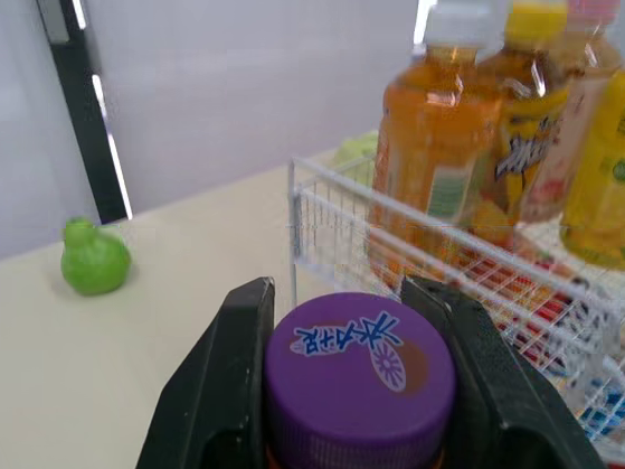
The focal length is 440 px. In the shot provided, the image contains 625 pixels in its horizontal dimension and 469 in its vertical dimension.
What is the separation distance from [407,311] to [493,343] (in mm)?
15

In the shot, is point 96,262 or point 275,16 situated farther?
point 275,16

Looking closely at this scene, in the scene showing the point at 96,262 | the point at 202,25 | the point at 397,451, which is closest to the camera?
the point at 397,451

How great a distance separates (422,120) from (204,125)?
0.678m

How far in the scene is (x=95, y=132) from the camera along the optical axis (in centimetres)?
69.4

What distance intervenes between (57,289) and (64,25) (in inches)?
14.70

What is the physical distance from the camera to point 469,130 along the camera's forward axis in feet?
0.749

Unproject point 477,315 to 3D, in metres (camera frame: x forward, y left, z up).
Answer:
(0.076, -0.029, -0.014)

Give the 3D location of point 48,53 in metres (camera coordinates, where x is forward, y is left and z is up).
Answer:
(0.624, 0.382, 0.262)

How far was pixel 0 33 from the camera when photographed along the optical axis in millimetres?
580

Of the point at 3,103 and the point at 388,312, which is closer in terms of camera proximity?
the point at 388,312

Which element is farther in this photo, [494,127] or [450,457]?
[494,127]

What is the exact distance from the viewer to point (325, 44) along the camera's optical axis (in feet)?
3.066

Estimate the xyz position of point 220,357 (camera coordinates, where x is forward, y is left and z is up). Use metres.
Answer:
(0.065, 0.014, -0.019)

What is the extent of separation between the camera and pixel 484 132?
0.235 meters

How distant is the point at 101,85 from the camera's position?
0.692 meters

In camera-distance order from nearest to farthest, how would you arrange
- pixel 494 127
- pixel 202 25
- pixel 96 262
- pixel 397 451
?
pixel 397 451 → pixel 494 127 → pixel 96 262 → pixel 202 25

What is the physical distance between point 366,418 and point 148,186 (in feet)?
2.696

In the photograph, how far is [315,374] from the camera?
6.6 cm

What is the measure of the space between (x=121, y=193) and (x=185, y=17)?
31.7 cm

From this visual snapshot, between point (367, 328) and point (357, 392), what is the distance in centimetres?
1.3

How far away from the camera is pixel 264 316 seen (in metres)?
0.078

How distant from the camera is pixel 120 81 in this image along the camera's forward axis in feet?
2.330
